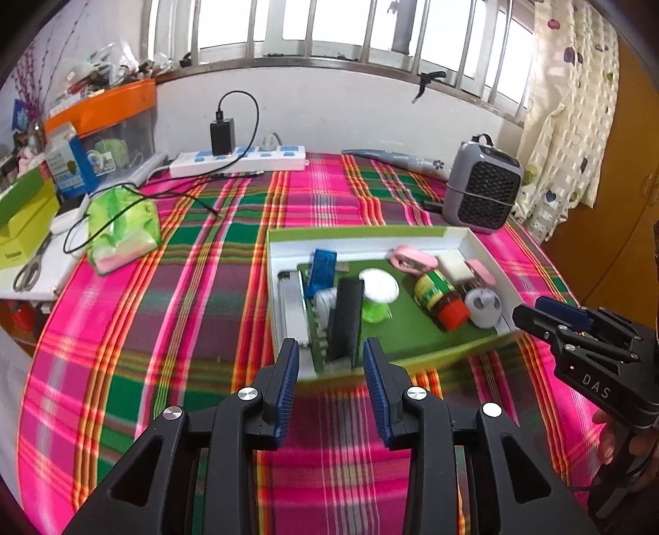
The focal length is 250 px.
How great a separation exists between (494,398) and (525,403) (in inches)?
1.70

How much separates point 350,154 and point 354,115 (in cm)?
15.0

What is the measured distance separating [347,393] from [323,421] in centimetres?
2.8

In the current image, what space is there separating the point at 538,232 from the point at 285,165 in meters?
0.983

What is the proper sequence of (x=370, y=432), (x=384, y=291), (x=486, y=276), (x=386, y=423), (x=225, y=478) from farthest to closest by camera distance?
(x=486, y=276), (x=384, y=291), (x=370, y=432), (x=386, y=423), (x=225, y=478)

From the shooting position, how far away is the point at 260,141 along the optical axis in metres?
0.559

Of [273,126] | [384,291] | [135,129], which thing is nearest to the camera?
[384,291]

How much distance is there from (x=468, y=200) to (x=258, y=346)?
1.033 feet

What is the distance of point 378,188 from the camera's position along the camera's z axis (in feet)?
1.314

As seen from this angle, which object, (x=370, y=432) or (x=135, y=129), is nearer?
(x=370, y=432)

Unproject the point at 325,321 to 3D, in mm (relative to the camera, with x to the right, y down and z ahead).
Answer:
(-2, 31, 191)

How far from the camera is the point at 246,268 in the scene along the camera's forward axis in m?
0.241

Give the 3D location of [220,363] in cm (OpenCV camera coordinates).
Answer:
(-8.1, 6.3, 17.3)

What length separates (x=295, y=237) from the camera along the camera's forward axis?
0.793ft

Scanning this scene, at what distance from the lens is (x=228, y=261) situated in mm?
245

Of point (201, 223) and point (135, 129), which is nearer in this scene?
point (201, 223)

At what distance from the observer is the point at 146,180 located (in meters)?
0.382

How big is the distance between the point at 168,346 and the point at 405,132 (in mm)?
700

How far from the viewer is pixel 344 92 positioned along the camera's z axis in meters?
0.495

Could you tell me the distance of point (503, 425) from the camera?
0.055 metres

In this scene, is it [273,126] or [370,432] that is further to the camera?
[273,126]

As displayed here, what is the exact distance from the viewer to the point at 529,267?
30.7 cm

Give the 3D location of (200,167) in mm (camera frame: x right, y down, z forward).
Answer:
(-224, -198, 373)
